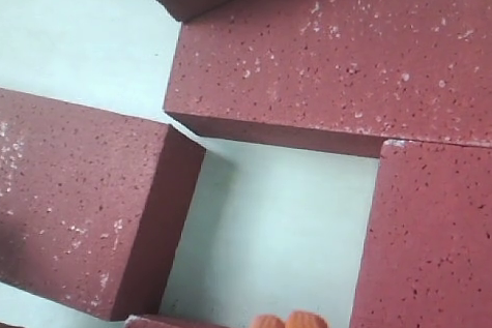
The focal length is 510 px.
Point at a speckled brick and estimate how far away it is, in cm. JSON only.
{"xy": [76, 191], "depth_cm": 31.2}
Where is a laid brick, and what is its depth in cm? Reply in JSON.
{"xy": [185, 4], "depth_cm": 30.1}
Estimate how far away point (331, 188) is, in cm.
31.0
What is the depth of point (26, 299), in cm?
37.4
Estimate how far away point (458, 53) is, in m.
0.257
